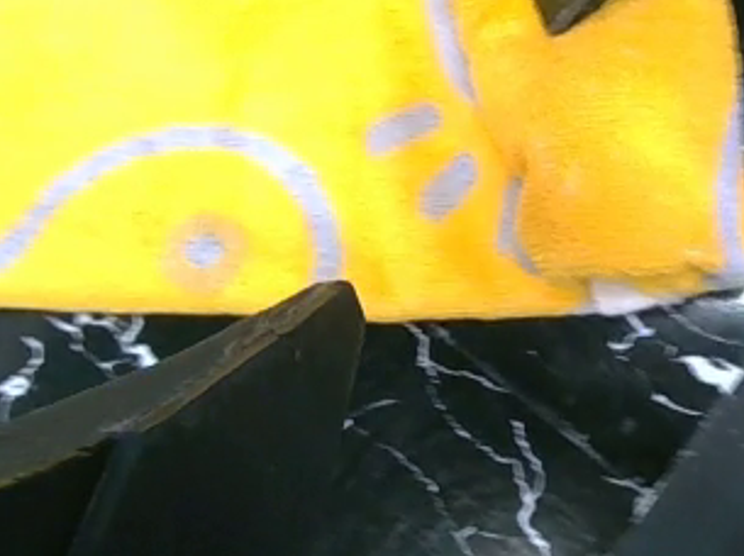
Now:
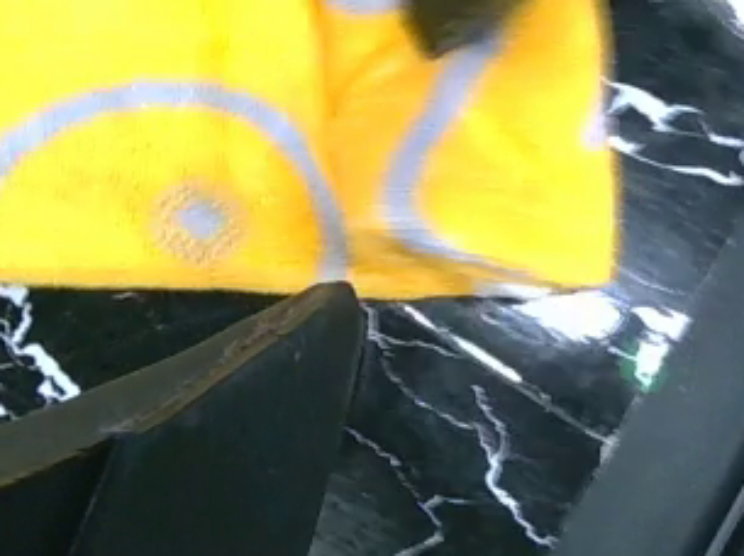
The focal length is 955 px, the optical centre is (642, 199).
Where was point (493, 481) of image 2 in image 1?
[525, 520]
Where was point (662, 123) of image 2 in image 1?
hidden
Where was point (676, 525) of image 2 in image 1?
out of view
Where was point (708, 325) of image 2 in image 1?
out of view
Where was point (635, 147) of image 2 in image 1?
hidden
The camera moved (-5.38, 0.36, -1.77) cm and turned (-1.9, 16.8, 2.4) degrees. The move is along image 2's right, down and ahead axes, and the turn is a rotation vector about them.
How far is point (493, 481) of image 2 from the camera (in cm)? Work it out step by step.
Match in image 1: (525, 520)
Lens distortion: small
With the camera's turn undone = (525, 520) rotated by (1.9, -16.8, -2.4) degrees = (239, 521)
Disparity in x = 239 − 493 = -254 px
Pixels from centre = 239 − 642 = -403 px
Depth = (focal length × move right − pixels from centre × move ahead) ÷ disparity = (955 × (-5.38) − (-403) × (-1.77)) ÷ (-254) = (-5137.9 − 713.31) ÷ (-254) = -5851.21 ÷ (-254) = 23.0 cm
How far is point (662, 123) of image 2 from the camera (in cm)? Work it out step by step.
Match in image 1: hidden, so can't triangulate
Depth ≈ 25.2 cm
